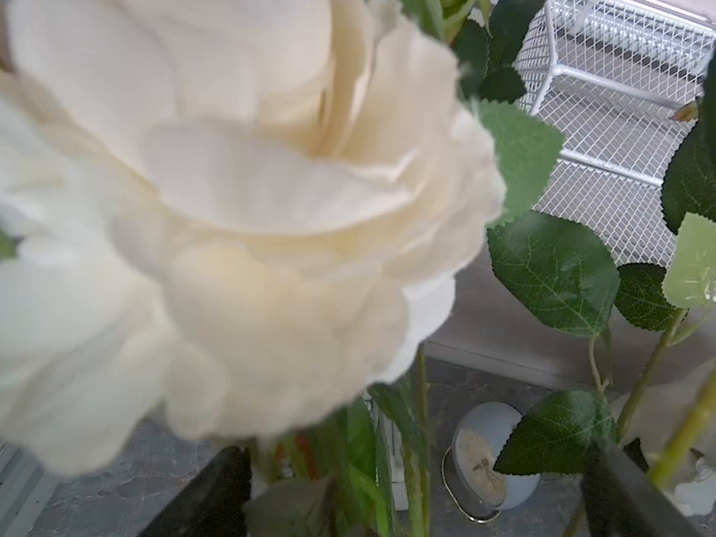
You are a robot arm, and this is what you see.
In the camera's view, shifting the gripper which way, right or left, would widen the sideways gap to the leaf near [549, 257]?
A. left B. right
A
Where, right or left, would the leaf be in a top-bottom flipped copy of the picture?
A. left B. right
B
